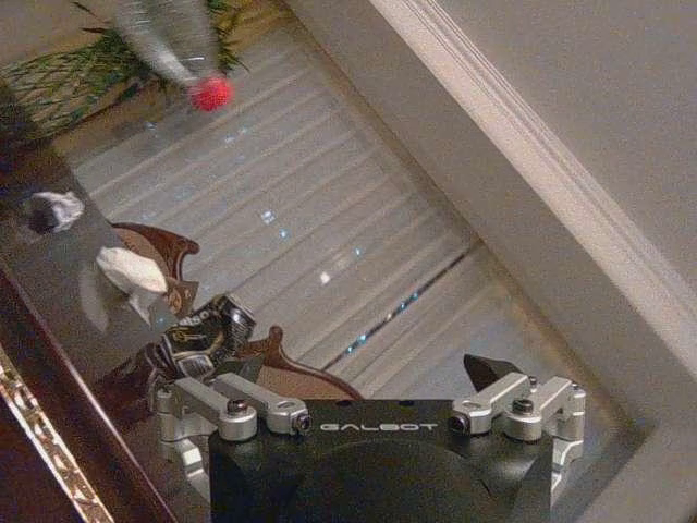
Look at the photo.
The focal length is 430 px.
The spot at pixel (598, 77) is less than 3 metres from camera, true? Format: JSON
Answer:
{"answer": true}
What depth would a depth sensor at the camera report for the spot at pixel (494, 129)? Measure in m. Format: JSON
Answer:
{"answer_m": 2.06}
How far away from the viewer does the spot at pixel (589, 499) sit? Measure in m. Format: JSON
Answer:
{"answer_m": 2.63}
